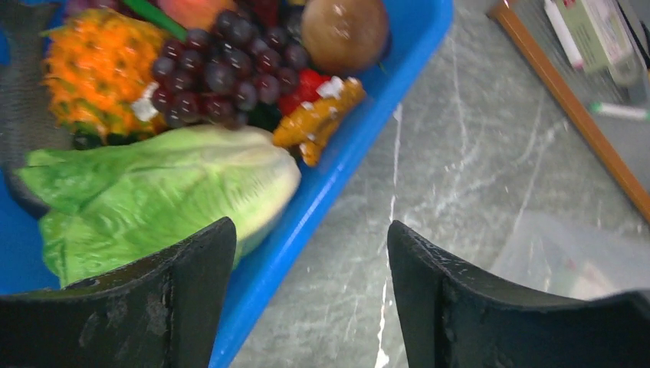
camera range to the point at (306, 224) = 9.3 in
camera range to the point at (503, 179) = 17.0 in
deeper of the point at (54, 230) and the point at (599, 107) = the point at (599, 107)
camera range to the point at (363, 336) = 14.5 in
3D dist the point at (599, 107) to the point at (306, 224) = 18.3 in
